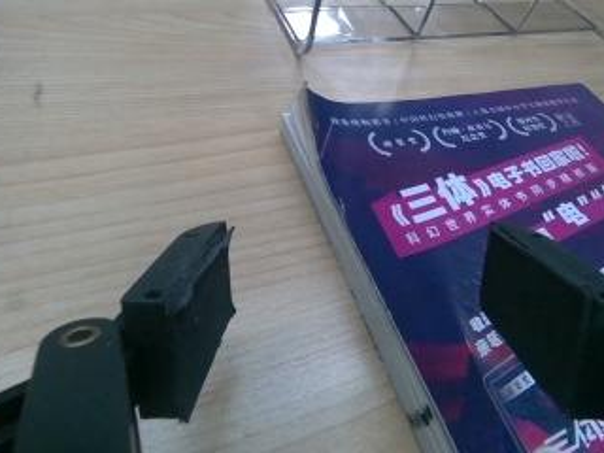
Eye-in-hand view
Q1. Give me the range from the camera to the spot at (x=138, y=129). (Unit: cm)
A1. About 17.8cm

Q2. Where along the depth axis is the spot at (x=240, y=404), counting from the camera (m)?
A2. About 0.122m

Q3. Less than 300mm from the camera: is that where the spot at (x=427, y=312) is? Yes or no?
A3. Yes

